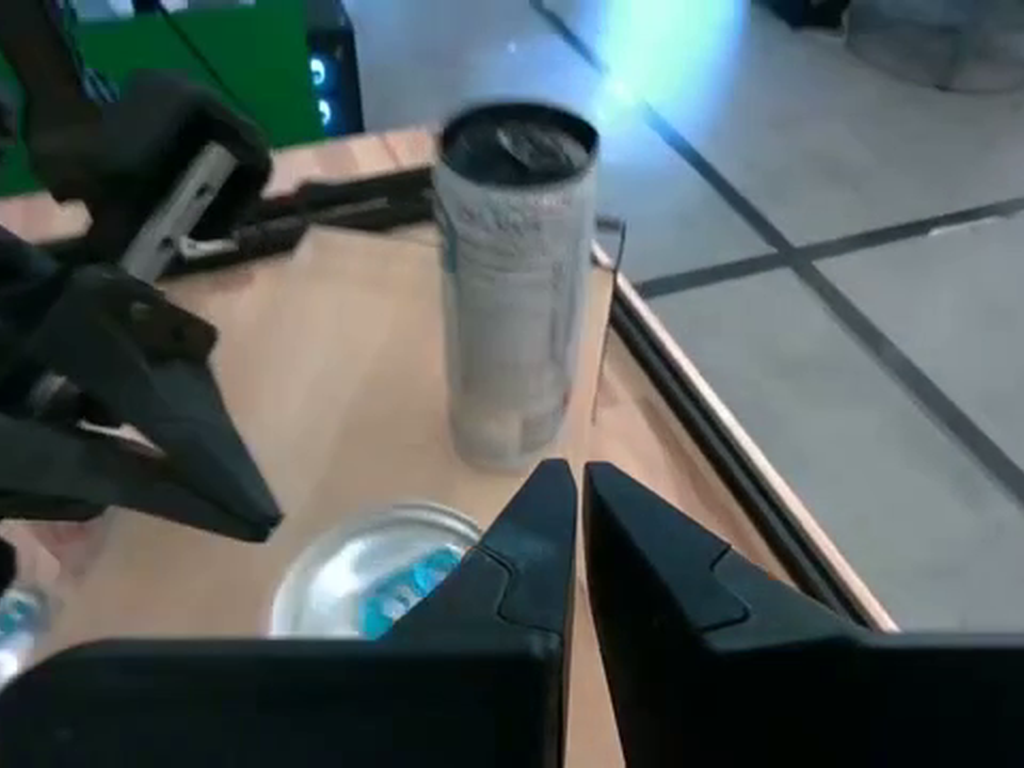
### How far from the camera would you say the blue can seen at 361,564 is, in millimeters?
149 mm

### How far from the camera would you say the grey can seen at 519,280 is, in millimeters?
234 mm

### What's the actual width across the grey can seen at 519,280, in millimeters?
52 mm

